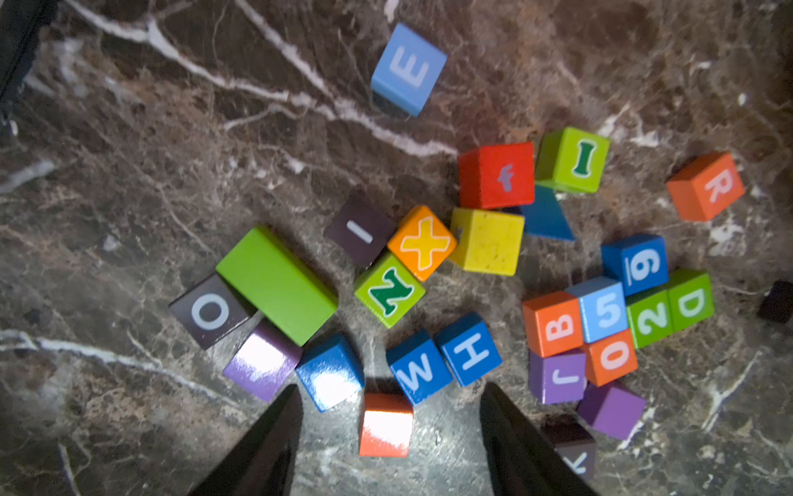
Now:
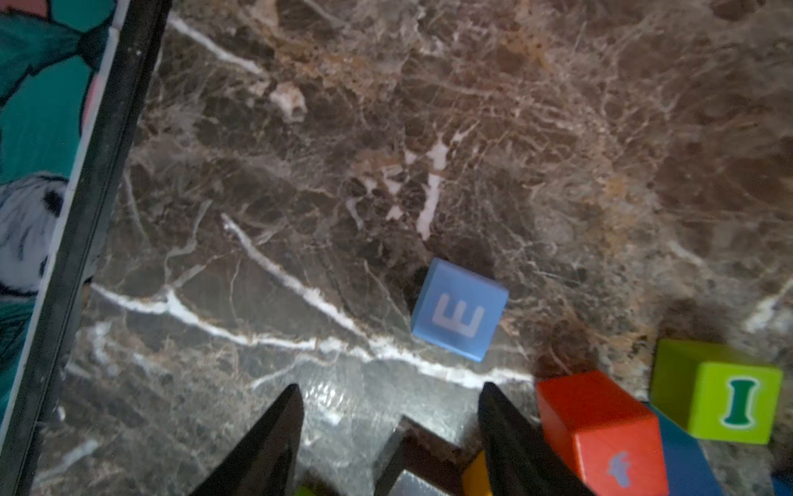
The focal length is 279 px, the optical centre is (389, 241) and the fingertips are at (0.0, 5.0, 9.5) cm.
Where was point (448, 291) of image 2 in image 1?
[404, 45]
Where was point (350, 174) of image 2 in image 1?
out of view
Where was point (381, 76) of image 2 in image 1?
out of view
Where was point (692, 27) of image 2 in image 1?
out of view
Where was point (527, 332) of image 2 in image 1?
[457, 115]
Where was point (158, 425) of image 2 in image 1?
[124, 153]
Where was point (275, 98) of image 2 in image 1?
out of view
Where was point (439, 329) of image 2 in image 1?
[394, 76]
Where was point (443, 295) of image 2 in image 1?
[399, 48]
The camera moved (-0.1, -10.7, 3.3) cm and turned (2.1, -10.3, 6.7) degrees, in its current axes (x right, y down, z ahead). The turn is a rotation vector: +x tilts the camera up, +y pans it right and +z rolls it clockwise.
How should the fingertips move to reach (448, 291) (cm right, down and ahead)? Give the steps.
In image 1: (404, 45)
Lens distortion: small
With the camera's turn undone = (404, 45) rotated by (-2.1, 10.3, -6.7) degrees = (432, 53)
Shift in y = 53 − 291 = -238 px
Pixels from centre = 53 − 241 = -188 px
Depth = (focal length × move down − pixels from centre × move ahead) / shift = (279 × (-10.7) − (-188) × 3.3) / (-238) = (-2985.3 − (-620.4)) / (-238) = -2364.9 / (-238) = 9.9 cm
Right of the camera = (x − centre x) × depth / focal length = (448 − 389) × 9.9 / 279 = 2.1 cm
Down from the camera = (y − centre y) × depth / focal length = (291 − 241) × 9.9 / 279 = 1.8 cm
Offset = (right, down, depth) − fingertips = (2.1, 1.8, 9.9) − (0.0, 5.0, 9.5) = (2.1, -3.2, 0.4) cm
Between the fingers? no
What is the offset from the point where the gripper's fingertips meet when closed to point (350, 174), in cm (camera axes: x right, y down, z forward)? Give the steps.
In image 1: out of view, so can't triangulate
Estimated depth ≈ 12.1 cm
Right of the camera ≈ -1.7 cm
Down from the camera ≈ -2.7 cm
Offset = (right, down, depth) − fingertips = (-1.7, -2.7, 12.1) − (0.0, 5.0, 9.5) = (-1.7, -7.7, 2.6) cm
Between the fingers? no
